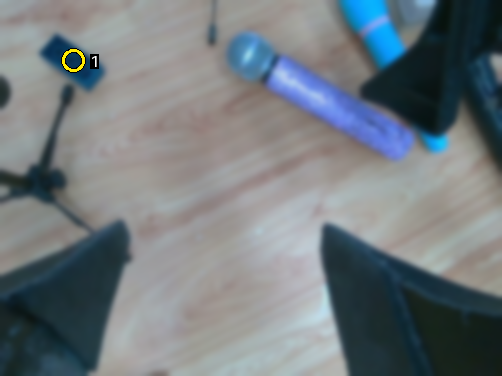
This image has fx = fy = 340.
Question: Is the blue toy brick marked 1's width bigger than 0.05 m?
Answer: no

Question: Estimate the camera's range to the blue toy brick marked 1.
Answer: ~0.391 m

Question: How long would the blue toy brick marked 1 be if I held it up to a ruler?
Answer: ~0.072 m

